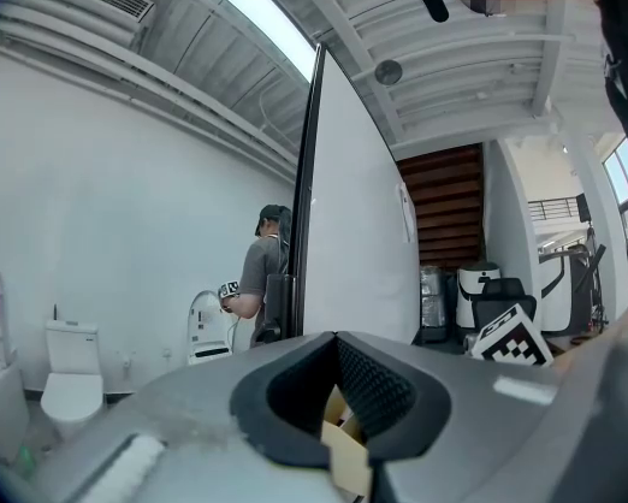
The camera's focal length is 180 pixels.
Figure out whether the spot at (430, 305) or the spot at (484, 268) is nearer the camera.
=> the spot at (484, 268)
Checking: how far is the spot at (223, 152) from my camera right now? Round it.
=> 6 feet
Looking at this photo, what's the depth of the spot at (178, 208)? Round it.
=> 5 feet
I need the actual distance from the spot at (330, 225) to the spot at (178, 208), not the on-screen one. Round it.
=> 6 feet
